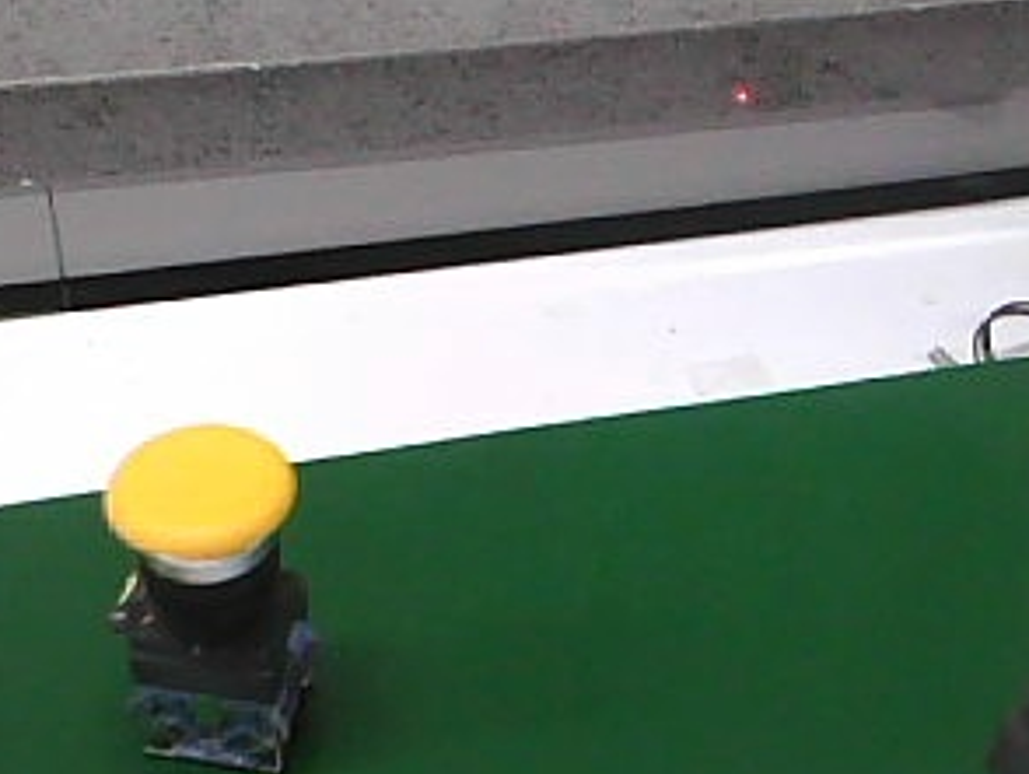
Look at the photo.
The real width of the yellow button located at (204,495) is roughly four centimetres.
